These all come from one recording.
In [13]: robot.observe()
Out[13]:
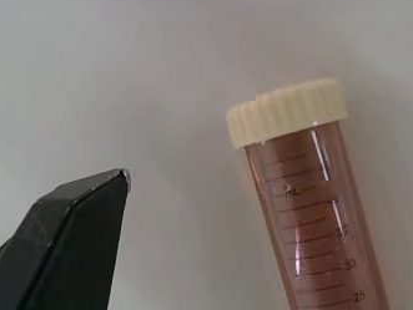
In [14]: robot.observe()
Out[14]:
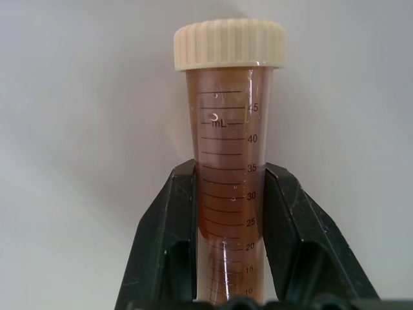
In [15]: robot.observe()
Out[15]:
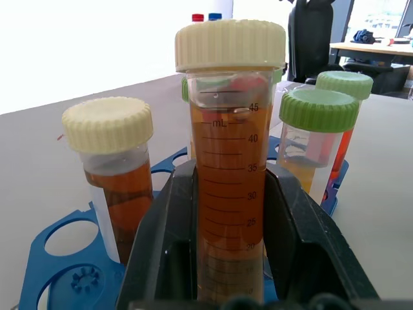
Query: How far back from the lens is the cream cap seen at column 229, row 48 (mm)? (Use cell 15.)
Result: ~67 millimeters.
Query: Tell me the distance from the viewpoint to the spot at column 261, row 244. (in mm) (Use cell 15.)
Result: ~93 millimeters.
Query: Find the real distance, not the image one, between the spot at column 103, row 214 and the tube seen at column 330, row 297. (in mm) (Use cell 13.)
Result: ~75 millimeters.
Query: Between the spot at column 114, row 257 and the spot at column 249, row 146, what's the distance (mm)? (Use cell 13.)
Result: ~59 millimeters.
